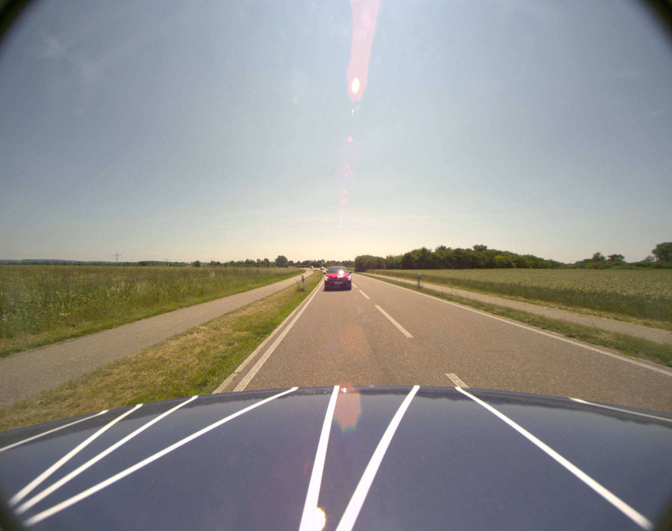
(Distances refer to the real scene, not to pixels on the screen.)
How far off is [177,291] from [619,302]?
21.7 m

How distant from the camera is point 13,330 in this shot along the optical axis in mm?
6742

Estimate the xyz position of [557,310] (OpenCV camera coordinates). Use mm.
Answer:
(10421, 1990, 11179)

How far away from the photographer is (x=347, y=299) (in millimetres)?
12107

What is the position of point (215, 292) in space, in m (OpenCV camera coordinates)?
(-8.48, 1.69, 16.40)

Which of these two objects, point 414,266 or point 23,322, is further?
point 414,266

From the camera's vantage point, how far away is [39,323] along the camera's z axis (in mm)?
7394

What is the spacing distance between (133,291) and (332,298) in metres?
9.81

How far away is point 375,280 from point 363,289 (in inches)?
336

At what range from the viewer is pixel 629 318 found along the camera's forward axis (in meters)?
9.36

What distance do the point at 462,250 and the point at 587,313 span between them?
7071 centimetres

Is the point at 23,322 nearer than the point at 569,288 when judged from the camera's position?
Yes

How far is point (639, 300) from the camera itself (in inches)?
365

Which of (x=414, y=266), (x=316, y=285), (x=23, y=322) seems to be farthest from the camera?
(x=414, y=266)

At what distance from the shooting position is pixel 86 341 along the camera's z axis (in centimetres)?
673

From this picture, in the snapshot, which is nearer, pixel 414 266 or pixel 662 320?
pixel 662 320

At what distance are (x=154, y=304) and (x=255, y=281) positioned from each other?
16.1 m

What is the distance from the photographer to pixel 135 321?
8.66 meters

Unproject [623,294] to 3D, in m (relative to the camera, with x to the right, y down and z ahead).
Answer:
(11.97, 1.11, 9.88)

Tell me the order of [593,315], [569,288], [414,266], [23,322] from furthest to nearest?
[414,266]
[569,288]
[593,315]
[23,322]

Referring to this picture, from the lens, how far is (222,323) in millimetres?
7943

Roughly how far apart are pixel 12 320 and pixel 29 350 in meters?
2.93

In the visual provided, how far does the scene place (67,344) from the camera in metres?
6.35
